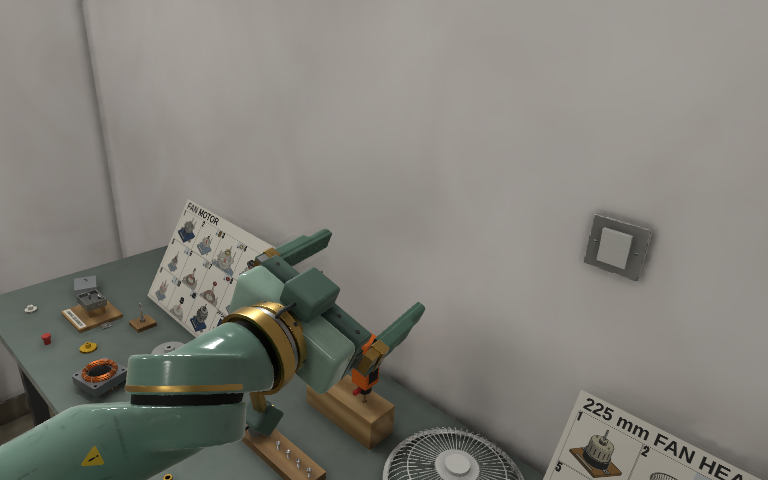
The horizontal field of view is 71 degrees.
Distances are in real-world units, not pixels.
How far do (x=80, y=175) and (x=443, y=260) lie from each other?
5.329 ft

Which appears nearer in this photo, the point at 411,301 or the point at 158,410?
the point at 158,410

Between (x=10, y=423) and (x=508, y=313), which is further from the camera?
(x=10, y=423)

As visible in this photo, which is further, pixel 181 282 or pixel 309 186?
pixel 181 282

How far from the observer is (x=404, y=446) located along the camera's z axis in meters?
1.027

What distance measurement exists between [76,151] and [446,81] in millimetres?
1639

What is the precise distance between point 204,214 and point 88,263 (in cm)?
101.2

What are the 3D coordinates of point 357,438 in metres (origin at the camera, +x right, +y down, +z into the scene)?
(-0.054, 0.401, 1.080)

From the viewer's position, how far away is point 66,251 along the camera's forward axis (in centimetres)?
208.5

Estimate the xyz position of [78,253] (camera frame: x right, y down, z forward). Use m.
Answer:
(-1.212, 0.054, 2.122)

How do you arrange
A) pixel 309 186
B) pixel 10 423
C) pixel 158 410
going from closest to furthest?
1. pixel 158 410
2. pixel 309 186
3. pixel 10 423

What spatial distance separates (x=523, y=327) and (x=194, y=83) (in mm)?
1126

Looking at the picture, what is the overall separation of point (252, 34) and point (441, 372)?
2.955 feet

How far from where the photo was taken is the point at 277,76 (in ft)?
4.124

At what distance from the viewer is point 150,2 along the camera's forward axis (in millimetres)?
1550

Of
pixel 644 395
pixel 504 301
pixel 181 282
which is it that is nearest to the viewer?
pixel 644 395

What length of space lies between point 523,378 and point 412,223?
370mm

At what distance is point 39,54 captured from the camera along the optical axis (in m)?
1.813

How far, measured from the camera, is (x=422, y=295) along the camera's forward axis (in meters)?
1.134

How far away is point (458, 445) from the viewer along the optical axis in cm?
108.8

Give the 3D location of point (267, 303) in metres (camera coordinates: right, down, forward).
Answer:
(-0.090, 0.049, 0.414)

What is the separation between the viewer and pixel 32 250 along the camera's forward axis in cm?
199.3

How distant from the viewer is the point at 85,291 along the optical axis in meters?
1.510
